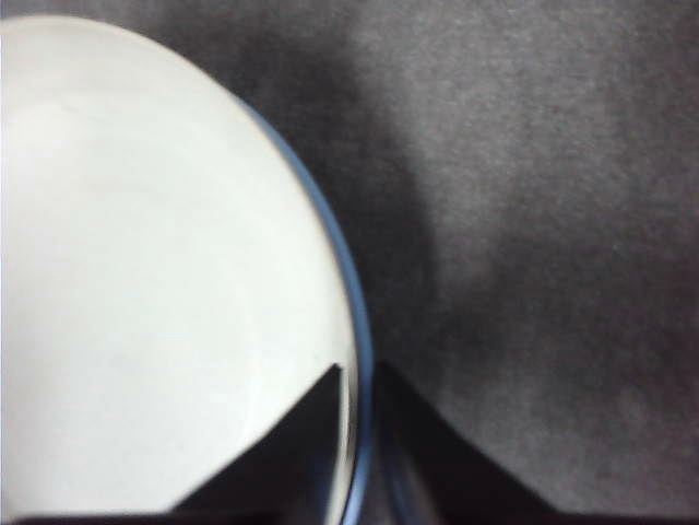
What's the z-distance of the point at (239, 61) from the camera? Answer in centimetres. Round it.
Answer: 17 cm
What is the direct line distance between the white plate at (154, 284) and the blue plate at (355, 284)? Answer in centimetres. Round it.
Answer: 7 cm
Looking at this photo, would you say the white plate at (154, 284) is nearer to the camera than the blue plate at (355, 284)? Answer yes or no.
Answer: no
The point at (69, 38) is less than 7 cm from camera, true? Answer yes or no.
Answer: no
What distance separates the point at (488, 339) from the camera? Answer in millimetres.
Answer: 131 mm
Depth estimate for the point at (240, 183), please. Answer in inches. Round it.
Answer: 5 in
